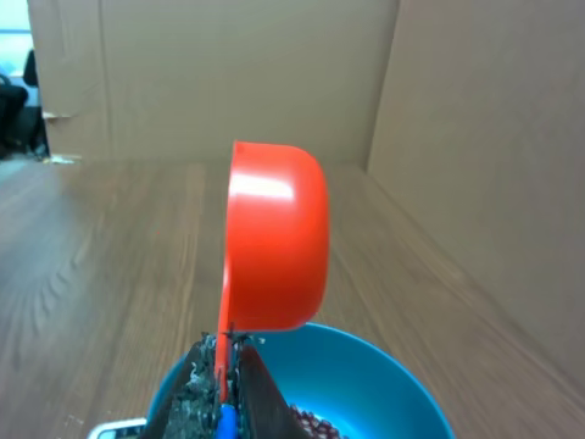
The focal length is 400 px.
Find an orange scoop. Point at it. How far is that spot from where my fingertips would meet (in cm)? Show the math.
Where the fingertips would meet: at (233, 363), depth ≈ 9.5 cm
Orange scoop: at (277, 201), depth ≈ 10.8 cm
Forward = object depth − fingertip depth = 10.8 − 9.5 = 1.3 cm
Right of the fingertips ≈ 1.2 cm
Down from the fingertips ≈ -3.9 cm
Total distance = √(forward² + right² + down²) = √(1.3² + 1.2² + (-3.9)²) = 4.3 cm
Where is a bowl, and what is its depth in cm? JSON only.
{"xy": [339, 378], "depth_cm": 28.4}
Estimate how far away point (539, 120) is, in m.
0.422
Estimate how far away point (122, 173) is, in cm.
88.9
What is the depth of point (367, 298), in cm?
49.9
